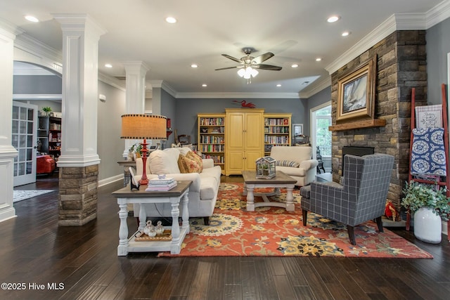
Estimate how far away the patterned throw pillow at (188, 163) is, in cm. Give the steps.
Edges: (177, 163), (202, 163)
Physical size ≈ 36.5 cm
Apparent size = 202 - 177 = 25 px
Focal length ≈ 220 px
Depth = focal length * physical size / apparent size = 220 * 36.5 / 25 = 321.2 cm
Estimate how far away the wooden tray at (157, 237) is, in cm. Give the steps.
Edges: (135, 236), (171, 236)
Physical size ≈ 33.9 cm
Apparent size = 171 - 135 = 36 px
Depth = focal length * physical size / apparent size = 220 * 33.9 / 36 = 207.2 cm
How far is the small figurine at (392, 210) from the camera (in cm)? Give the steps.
Edges: (391, 200), (391, 220)
Physical size ≈ 24.4 cm
Apparent size = 220 - 200 = 20 px
Depth = focal length * physical size / apparent size = 220 * 24.4 / 20 = 268.4 cm
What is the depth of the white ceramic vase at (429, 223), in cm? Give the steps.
Edges: (427, 207), (427, 243)
Physical size ≈ 36.3 cm
Apparent size = 243 - 207 = 36 px
Depth = focal length * physical size / apparent size = 220 * 36.3 / 36 = 221.8 cm
